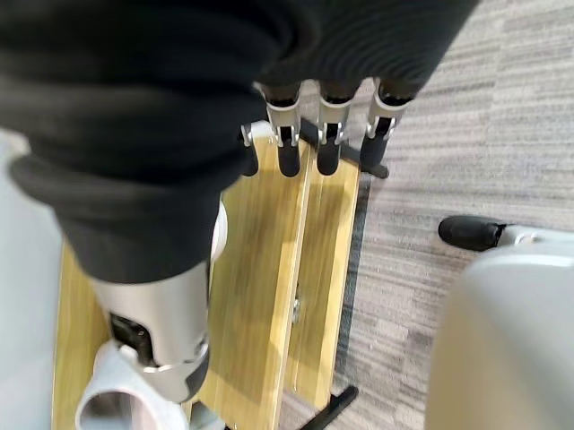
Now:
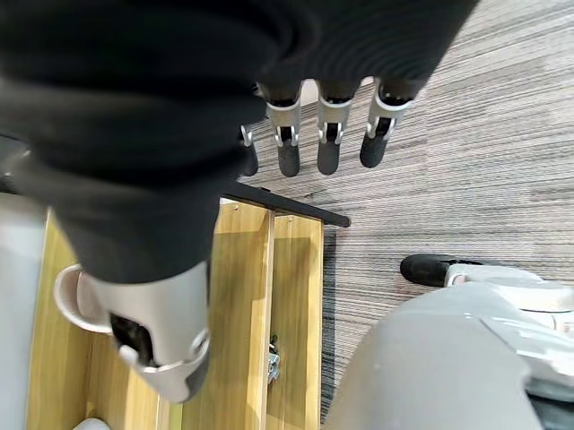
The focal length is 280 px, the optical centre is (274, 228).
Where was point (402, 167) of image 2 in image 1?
[459, 114]
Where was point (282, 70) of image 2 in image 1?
on the gripper
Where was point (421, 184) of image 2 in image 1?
[478, 135]
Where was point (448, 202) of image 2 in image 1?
[508, 158]
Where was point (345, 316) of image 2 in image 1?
[369, 272]
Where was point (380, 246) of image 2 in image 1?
[419, 203]
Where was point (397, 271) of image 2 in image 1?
[434, 231]
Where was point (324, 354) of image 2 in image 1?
[343, 306]
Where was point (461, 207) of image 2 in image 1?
[522, 166]
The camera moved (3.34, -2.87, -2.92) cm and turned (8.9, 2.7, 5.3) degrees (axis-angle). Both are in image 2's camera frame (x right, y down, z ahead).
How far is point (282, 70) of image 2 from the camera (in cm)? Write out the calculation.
In image 1: it moves with the camera, so can't triangulate
Estimated depth ≈ 6.7 cm
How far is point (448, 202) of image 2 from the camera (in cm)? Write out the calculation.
In image 1: (508, 158)
Lens distortion: small
Corrected for the turn = (508, 158) rotated by (-8.9, -2.7, -5.3) degrees = (475, 185)
Disparity in x = 475 - 448 = 27 px
Pixels from centre = 475 - 274 = 201 px
Depth = (focal length × move right - pixels from centre × move ahead) / disparity = (280 × 3.34 - 201 × (-2.92)) / 27 = (935.2 - (-586.92)) / 27 = 1522.12 / 27 = 56.4 cm
